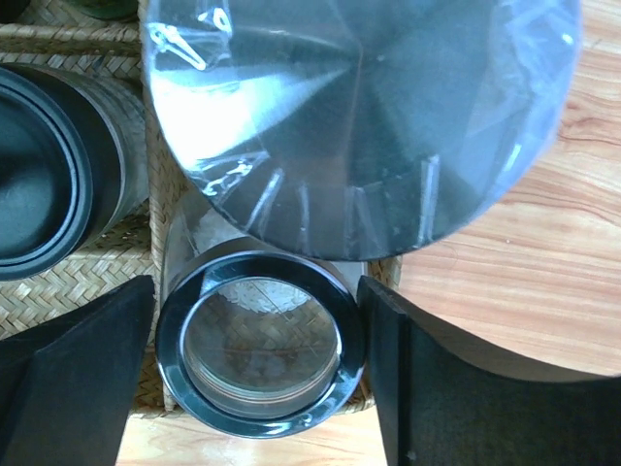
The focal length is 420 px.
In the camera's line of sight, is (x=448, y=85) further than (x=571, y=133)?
No

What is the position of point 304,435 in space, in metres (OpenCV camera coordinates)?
(-0.005, 0.134, 0.277)

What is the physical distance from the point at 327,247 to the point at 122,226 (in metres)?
0.18

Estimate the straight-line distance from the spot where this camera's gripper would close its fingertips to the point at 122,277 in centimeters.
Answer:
12.1

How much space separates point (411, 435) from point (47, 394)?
3.02 inches

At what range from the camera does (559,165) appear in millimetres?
244

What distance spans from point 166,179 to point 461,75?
0.407ft

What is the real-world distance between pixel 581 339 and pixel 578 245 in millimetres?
65

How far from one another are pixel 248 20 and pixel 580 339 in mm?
299

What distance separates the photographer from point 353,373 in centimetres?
13.9

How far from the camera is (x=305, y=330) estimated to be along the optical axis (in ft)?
0.46

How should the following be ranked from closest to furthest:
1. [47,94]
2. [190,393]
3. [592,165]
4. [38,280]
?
[47,94] → [190,393] → [38,280] → [592,165]

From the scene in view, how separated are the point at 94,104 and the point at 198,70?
80 millimetres

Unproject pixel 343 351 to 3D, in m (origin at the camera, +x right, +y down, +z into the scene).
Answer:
(0.010, 0.038, 0.136)

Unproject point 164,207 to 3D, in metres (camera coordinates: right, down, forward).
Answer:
(-0.059, -0.010, 0.164)

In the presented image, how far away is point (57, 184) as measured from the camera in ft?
0.36

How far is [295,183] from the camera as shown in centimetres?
7.2

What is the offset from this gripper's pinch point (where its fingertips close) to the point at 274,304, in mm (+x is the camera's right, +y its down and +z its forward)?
(8, 5, -11)

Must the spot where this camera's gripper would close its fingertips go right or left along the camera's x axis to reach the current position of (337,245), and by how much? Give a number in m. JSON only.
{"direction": "right", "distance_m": 0.025}

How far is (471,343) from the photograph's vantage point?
0.297 feet

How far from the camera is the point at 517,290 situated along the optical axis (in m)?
0.26

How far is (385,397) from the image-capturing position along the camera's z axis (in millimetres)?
114

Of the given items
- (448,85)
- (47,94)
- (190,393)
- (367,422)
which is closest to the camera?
(448,85)

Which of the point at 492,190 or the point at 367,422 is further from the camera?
the point at 367,422

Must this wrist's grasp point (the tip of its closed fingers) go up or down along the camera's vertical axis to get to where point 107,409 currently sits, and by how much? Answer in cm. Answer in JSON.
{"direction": "down", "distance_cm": 2.7}

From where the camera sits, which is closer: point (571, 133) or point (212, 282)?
point (212, 282)

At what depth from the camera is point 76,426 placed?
86 millimetres
